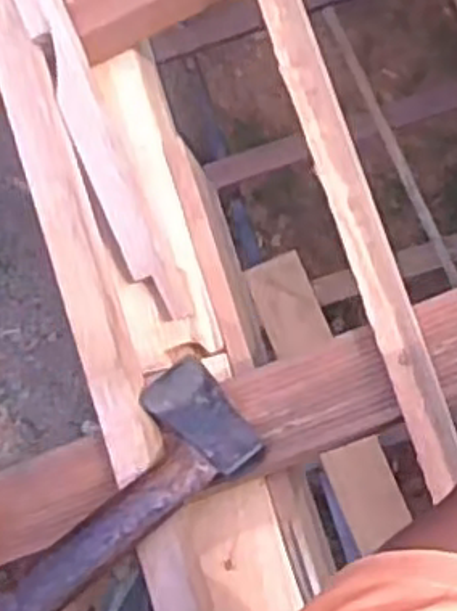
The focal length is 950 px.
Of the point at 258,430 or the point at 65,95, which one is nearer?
the point at 258,430

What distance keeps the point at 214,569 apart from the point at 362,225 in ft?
0.924

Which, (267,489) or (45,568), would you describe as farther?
(267,489)

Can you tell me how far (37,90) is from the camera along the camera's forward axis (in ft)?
2.516

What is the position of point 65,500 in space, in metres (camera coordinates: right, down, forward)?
(-0.125, 0.150, 0.730)

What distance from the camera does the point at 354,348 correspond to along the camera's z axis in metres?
0.666

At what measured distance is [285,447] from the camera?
66.6 cm

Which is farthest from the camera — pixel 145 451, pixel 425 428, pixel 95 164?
pixel 95 164

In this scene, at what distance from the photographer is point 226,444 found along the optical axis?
0.647 m

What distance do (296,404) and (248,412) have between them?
0.114 ft

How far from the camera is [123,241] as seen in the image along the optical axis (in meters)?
0.762

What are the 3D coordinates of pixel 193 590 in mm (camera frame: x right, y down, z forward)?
(-24, 197, 645)

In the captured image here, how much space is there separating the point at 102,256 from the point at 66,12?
200 millimetres

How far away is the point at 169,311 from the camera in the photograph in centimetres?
75.4

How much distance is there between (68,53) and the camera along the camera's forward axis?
774 mm

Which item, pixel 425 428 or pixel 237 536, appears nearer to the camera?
pixel 425 428

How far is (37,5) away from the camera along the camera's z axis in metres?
0.773

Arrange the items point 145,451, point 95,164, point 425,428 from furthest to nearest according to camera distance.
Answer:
1. point 95,164
2. point 145,451
3. point 425,428

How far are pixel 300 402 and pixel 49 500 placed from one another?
0.217m

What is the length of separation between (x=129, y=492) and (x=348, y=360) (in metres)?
0.177

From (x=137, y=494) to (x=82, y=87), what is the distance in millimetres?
325

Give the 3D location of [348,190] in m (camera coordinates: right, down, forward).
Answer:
(0.082, -0.078, 0.658)

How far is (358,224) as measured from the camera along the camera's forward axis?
2.135 ft
